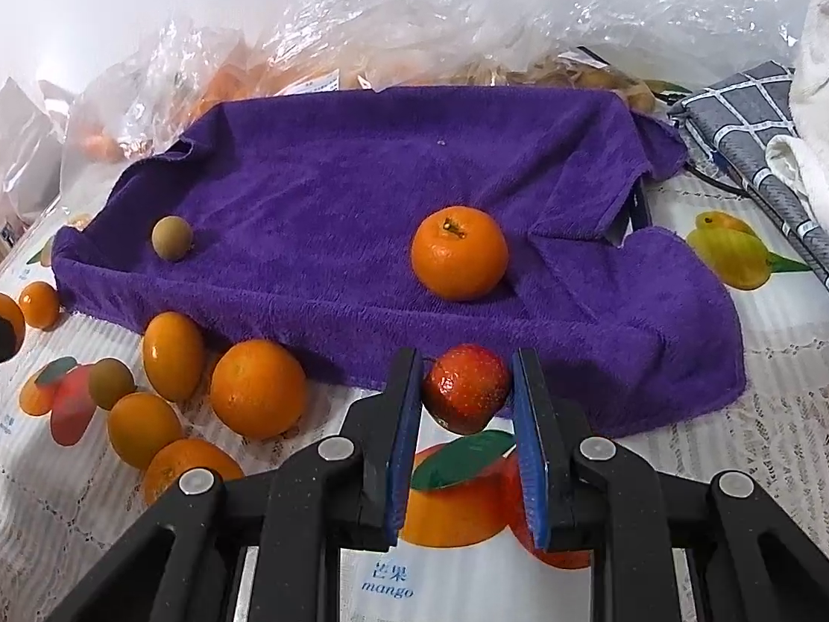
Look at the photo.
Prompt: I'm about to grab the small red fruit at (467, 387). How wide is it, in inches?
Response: About 0.8 in

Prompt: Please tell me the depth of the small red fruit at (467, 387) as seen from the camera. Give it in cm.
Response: About 10.4 cm

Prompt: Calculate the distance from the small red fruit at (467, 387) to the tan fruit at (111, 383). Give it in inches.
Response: About 7.1 in

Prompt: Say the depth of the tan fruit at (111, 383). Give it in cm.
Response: About 16.2 cm

